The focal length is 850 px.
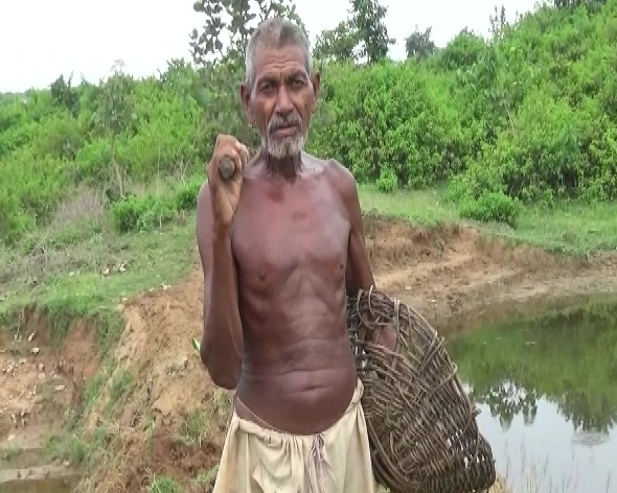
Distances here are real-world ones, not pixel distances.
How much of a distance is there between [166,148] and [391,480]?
10861mm

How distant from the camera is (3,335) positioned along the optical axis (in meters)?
7.72

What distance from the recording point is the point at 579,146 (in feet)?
37.7

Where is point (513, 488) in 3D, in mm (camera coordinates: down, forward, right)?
(1275, 4466, 1082)

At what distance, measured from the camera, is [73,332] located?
7525 mm

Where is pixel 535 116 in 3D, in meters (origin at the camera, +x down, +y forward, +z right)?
(-1.93, 12.63, 3.36)

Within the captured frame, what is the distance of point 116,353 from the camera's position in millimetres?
6900

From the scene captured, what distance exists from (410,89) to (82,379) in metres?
7.70

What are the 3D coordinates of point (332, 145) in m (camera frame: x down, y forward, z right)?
(-1.54, 13.03, 0.36)

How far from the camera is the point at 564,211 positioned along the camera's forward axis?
11357mm

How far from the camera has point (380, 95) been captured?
13.0 m

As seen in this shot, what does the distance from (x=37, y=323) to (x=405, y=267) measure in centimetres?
419

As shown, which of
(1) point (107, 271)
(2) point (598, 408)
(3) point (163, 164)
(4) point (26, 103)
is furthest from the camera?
(4) point (26, 103)

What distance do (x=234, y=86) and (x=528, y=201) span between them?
4.64 meters

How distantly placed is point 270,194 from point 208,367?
1.45 ft

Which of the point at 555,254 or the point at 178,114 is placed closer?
the point at 555,254

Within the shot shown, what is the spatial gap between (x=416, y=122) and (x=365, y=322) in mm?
10756

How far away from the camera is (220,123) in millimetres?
9212

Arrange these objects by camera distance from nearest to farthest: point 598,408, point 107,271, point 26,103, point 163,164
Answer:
point 598,408
point 107,271
point 163,164
point 26,103

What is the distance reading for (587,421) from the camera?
20.1ft

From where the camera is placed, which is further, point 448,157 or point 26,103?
point 26,103

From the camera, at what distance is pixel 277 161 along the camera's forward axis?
209 centimetres

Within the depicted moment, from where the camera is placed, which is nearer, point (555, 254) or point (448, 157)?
point (555, 254)
